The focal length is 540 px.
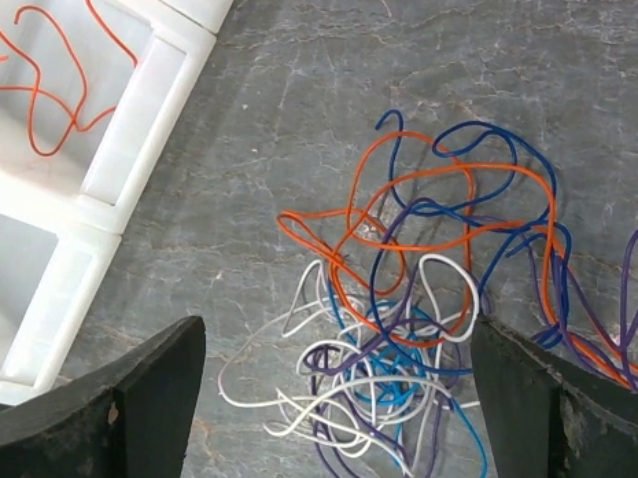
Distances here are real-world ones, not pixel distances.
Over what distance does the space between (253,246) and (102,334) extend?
0.123 metres

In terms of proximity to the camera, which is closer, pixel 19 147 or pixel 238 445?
pixel 238 445

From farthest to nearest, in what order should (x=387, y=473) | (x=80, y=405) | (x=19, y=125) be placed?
(x=19, y=125)
(x=387, y=473)
(x=80, y=405)

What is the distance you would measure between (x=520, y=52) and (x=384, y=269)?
0.119 metres

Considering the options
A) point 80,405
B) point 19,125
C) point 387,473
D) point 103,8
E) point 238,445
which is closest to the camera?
point 80,405

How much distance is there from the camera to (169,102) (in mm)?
282

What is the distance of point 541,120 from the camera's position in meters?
0.240

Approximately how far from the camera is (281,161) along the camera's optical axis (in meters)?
0.295

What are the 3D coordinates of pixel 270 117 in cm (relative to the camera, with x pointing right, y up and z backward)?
(-2.6, 6.6, -29.9)

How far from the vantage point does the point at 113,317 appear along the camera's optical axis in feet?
1.114

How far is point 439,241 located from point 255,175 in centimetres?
10.9

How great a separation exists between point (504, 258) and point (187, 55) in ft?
0.604

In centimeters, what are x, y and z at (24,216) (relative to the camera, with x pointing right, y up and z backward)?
(-15.1, 1.1, -28.1)

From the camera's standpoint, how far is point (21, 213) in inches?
11.01

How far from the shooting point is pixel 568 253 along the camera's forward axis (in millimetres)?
232

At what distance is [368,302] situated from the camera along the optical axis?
27.0 cm

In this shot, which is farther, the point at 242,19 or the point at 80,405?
the point at 242,19

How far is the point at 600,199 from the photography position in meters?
0.228

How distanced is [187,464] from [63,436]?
25.9 cm

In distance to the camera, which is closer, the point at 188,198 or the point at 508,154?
the point at 508,154

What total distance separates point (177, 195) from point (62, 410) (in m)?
0.246

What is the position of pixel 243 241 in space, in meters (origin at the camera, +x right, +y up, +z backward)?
(-0.042, -0.001, -0.302)

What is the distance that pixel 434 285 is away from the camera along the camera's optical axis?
0.842 ft
